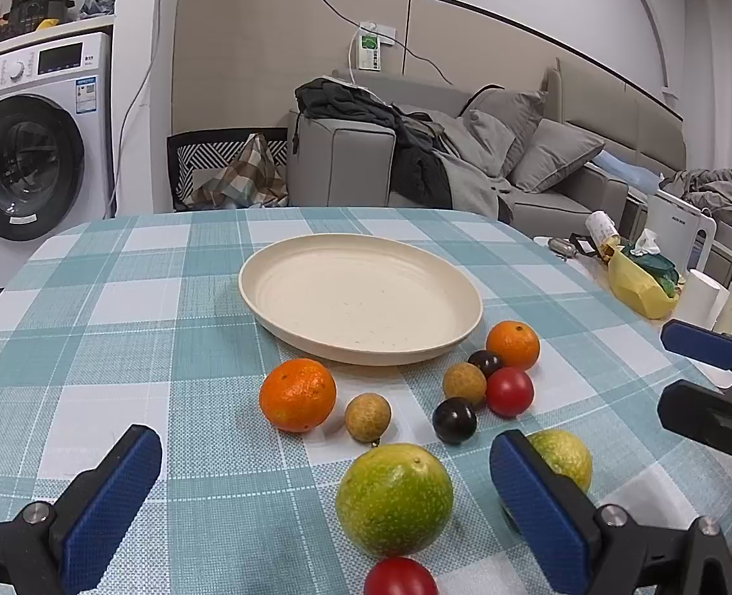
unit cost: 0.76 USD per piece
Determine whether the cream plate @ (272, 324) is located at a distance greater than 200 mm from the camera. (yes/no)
Yes
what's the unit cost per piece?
0.76 USD
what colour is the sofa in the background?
grey
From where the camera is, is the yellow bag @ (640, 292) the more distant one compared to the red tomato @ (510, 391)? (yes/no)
Yes
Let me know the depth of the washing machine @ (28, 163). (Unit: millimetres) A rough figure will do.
964
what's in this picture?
A table with a checked cloth holds a plate and assorted small fruits, with gripper fingers in front and a sofa and washing machine behind.
